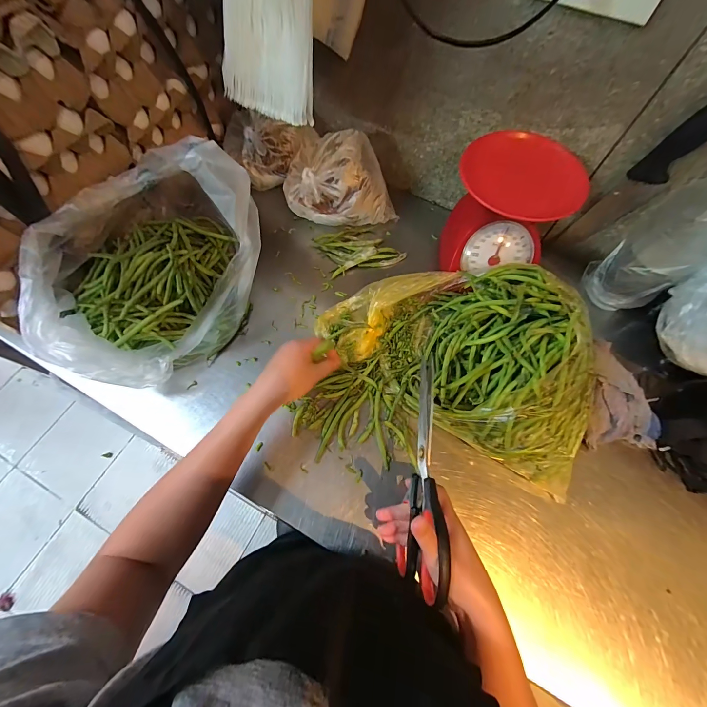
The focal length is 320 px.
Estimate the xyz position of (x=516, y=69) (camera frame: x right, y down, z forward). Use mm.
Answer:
(209, -365, 410)

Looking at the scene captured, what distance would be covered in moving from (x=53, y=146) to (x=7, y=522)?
4.667 ft

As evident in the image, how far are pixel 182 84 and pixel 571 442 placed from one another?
2.529 feet

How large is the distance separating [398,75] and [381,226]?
0.213m

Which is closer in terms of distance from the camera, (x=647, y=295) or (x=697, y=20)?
(x=697, y=20)

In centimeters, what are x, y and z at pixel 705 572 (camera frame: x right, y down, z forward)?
(42.1, 26.2, 38.2)

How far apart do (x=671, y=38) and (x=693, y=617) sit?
2.053ft

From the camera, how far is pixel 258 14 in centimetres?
31.6

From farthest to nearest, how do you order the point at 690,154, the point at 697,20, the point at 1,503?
the point at 1,503 → the point at 690,154 → the point at 697,20

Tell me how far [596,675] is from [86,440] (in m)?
1.590

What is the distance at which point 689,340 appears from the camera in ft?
1.304

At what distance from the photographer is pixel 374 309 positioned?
471 mm

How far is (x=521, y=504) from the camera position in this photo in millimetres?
425

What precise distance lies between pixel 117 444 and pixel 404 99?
143.9 centimetres

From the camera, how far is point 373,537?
387 millimetres

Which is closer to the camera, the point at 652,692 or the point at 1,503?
the point at 652,692

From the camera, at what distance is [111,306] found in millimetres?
434

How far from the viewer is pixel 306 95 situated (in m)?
0.354

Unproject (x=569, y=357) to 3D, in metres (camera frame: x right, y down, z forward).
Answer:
(0.236, 0.005, 0.348)

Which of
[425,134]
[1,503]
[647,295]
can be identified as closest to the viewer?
[647,295]

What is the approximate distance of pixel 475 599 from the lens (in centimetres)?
27.2

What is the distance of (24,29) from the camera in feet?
1.080

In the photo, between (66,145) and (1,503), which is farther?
(1,503)
